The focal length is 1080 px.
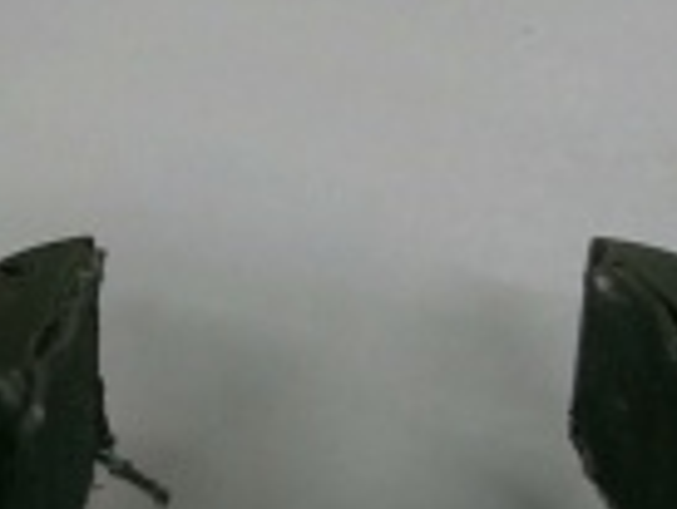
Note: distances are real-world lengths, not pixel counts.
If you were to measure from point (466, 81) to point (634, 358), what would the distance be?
70mm

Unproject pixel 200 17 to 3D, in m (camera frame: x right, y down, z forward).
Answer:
(-0.020, -0.034, 0.153)

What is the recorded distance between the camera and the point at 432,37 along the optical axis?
154 mm

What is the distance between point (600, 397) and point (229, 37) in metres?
0.081

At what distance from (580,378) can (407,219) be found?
43 millimetres

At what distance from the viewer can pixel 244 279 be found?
0.131 meters

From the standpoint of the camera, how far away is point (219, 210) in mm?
136

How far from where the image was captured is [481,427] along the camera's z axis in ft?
0.403

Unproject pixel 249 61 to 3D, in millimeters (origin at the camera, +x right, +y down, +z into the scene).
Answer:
(-13, -27, 149)

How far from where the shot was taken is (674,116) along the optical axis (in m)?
0.149

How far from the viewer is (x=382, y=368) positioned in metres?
0.126

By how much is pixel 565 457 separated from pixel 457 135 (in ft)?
0.150

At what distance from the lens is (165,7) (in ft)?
0.504

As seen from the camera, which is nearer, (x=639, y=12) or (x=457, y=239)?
(x=457, y=239)

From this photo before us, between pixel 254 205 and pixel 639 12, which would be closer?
pixel 254 205

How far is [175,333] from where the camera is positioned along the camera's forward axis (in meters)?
0.126

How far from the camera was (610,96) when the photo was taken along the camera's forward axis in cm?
15.0

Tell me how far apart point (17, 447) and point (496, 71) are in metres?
0.100

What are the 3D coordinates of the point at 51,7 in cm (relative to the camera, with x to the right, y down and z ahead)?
(-4.2, -3.6, 15.2)
